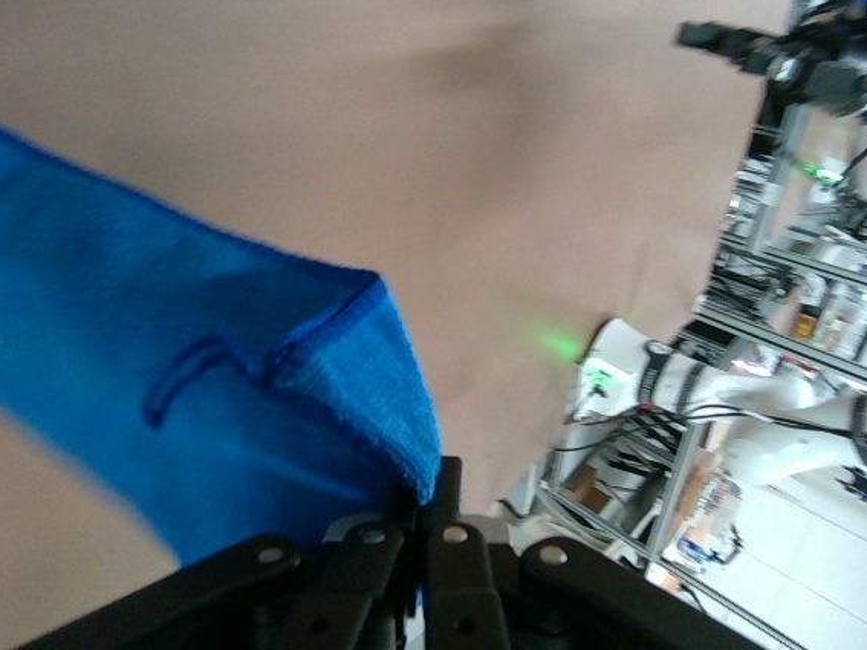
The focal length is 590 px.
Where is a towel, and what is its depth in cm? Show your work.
Position in the image: (220, 375)
Edges: (126, 499), (229, 234)
Size in pixels = sqrt((229 - 126)^2 + (499 - 234)^2) = 284 px
Actual size ≈ 8.2 cm
Distance from the camera = focal length * actual size / size in pixels = 590 * 8.2 / 284 = 17.0 cm
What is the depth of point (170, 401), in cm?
15.9
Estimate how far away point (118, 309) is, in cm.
17.5
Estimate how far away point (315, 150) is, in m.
0.505
